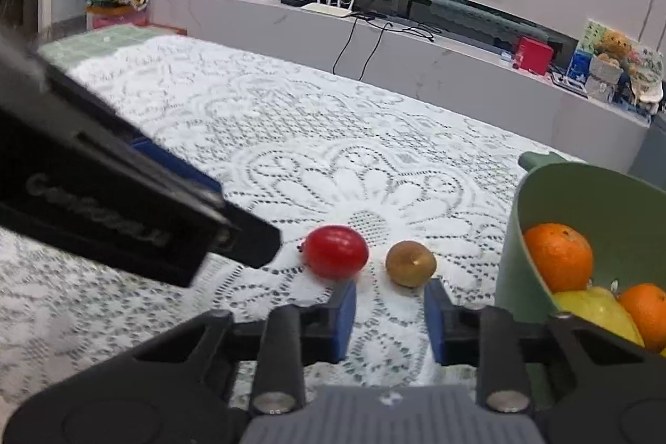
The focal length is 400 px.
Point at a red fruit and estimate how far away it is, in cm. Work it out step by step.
Pixel: (331, 251)
Edge pixels: (313, 229), (356, 273)
Apparent size = sqrt((356 - 313)^2 + (273 - 229)^2) = 62 px
Actual size: about 3.3 cm
Distance = focal length * actual size / apparent size = 400 * 3.3 / 62 = 21.3 cm
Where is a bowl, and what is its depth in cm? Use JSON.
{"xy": [642, 234], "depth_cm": 23.6}
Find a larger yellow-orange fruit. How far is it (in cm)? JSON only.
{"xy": [562, 256], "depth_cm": 18.2}
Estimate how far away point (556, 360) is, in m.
0.074
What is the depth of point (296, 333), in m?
0.083
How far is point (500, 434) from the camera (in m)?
0.047
